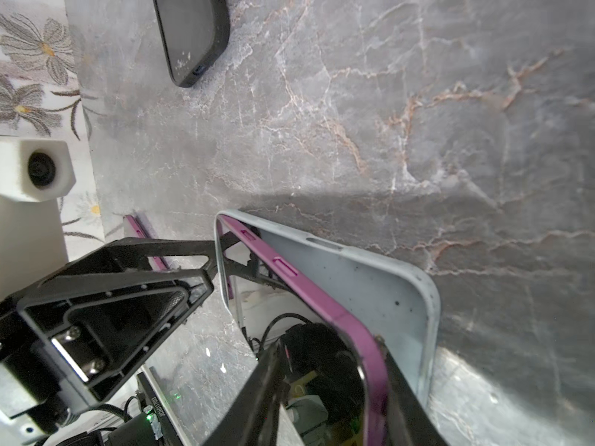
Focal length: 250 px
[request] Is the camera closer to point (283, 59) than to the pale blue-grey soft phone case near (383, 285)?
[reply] Nope.
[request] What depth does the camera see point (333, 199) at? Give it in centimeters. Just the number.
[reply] 11.8
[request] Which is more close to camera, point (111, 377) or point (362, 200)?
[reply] point (362, 200)
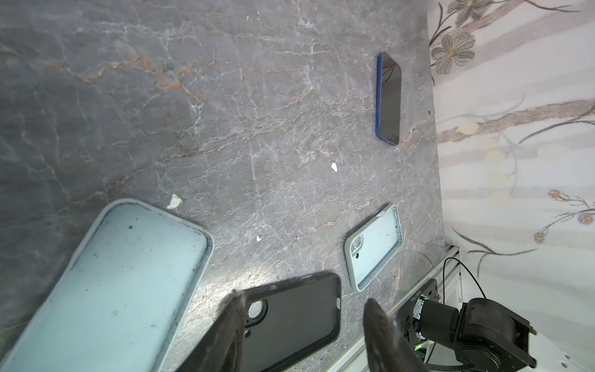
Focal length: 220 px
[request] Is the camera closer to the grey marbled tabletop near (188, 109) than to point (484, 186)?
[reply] Yep.
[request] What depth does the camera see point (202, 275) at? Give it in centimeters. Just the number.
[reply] 17.2
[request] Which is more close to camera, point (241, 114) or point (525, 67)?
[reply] point (241, 114)
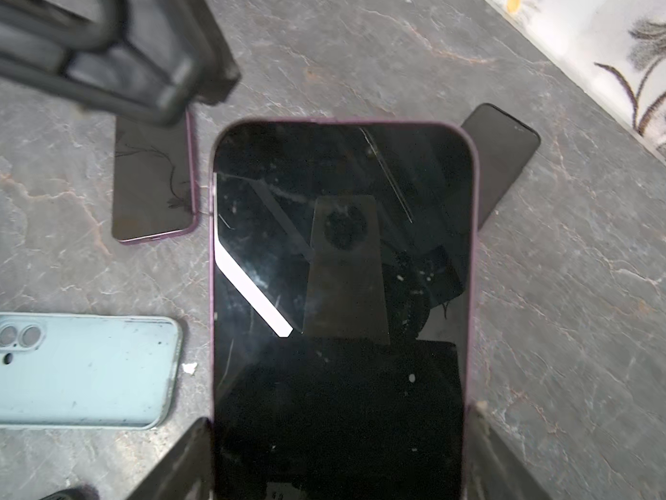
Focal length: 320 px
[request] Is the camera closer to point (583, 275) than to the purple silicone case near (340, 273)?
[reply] Nope.
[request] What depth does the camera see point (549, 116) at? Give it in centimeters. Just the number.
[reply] 36.4
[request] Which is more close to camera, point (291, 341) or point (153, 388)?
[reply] point (291, 341)
